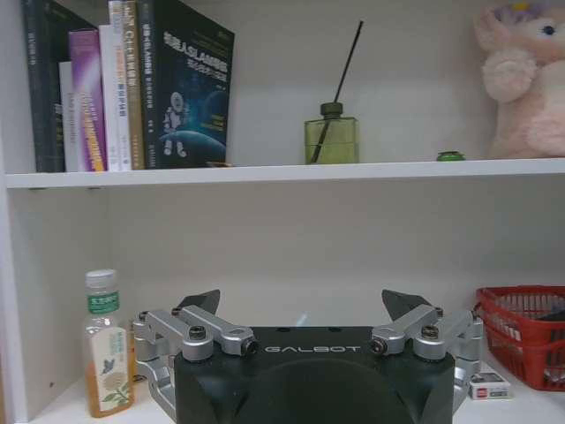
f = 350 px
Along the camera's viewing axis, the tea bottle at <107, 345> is 2.8 centimetres out.
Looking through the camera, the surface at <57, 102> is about 2.8 centimetres away.
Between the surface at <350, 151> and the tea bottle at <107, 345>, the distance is 2.6 centimetres.
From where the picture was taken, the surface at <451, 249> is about 3.7 centimetres away.
